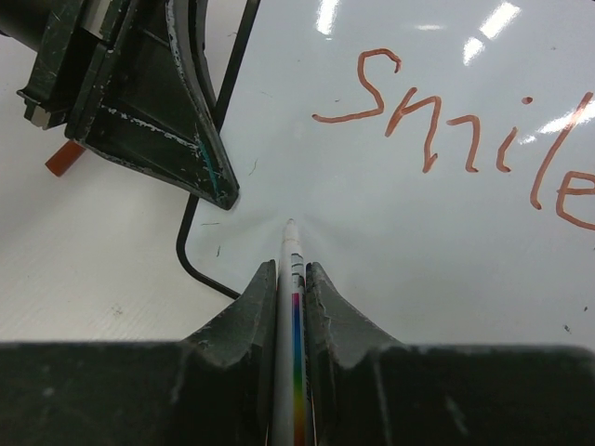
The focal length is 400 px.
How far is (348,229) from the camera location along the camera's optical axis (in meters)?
0.213

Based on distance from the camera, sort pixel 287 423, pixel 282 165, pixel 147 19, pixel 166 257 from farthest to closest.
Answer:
1. pixel 166 257
2. pixel 282 165
3. pixel 147 19
4. pixel 287 423

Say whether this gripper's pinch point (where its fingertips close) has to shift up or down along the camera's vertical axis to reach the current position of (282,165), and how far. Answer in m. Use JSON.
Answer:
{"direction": "up", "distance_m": 0.047}

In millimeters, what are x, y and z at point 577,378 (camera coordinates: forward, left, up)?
(32, -23, -13)

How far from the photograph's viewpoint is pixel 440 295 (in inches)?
8.33

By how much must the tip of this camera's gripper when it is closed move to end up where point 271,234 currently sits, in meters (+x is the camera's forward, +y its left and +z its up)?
(0.078, 0.012, 0.011)

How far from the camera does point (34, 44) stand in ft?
0.596

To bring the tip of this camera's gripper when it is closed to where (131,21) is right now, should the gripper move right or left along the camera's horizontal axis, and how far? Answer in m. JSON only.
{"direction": "left", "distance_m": 0.069}

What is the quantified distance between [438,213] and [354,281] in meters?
0.059

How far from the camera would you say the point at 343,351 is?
0.231 feet

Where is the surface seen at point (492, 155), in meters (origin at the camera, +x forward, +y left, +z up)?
(0.180, -0.087, 0.030)

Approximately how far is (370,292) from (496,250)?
0.068 m

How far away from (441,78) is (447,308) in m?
0.116

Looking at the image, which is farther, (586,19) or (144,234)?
(144,234)

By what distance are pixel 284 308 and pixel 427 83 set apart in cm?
12.0

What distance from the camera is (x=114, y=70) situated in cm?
18.0

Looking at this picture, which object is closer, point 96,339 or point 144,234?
point 96,339

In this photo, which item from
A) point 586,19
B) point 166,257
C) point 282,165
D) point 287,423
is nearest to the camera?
point 287,423

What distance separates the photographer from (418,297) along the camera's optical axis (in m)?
0.216

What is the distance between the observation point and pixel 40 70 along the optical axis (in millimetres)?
170

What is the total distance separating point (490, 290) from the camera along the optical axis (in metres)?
0.203

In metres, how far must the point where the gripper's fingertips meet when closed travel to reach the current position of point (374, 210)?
0.073

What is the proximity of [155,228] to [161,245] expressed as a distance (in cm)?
1.4

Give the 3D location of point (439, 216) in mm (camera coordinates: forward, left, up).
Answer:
(196, -69, 3)

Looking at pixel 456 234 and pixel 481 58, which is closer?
pixel 481 58

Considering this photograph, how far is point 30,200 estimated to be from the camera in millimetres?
272

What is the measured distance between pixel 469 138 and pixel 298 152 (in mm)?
80
